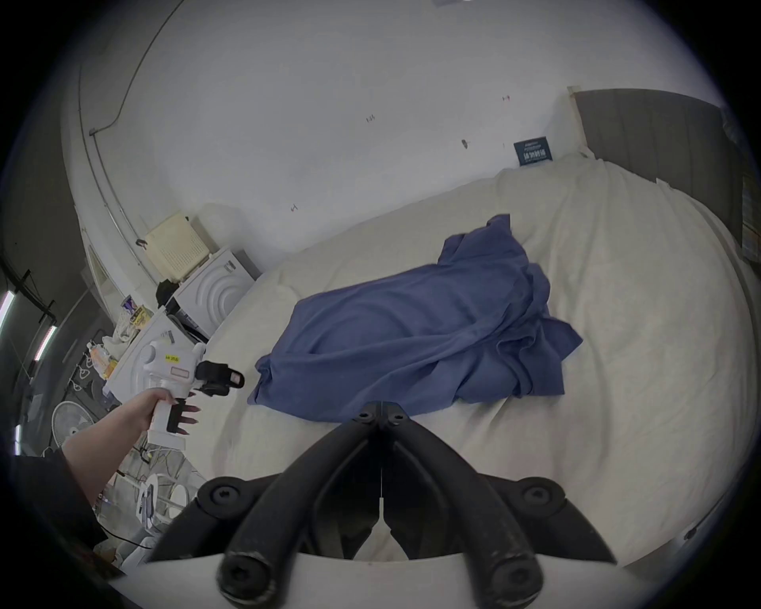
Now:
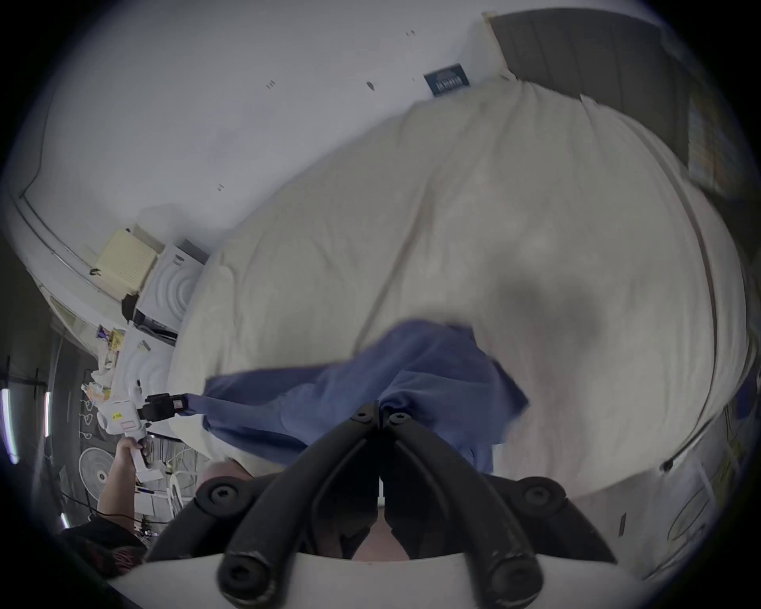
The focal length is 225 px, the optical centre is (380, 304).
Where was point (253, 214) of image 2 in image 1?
[322, 244]
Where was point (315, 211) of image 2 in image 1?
[413, 253]
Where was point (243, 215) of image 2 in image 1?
[308, 243]
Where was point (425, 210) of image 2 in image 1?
[556, 274]
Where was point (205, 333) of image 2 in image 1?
[248, 350]
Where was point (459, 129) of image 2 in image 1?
[563, 200]
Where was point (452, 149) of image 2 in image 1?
[565, 219]
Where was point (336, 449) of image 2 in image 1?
on the gripper
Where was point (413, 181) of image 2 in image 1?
[534, 243]
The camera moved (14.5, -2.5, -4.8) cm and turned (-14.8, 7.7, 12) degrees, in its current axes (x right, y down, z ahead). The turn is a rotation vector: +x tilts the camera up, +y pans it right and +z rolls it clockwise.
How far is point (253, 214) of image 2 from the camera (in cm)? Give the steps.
Match in image 1: (322, 244)
Lens distortion: too large to triangulate
Depth ~ 103.3 cm
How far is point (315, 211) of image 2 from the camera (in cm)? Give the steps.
Match in image 1: (413, 253)
Lens distortion: too large to triangulate
Depth ~ 56.0 cm
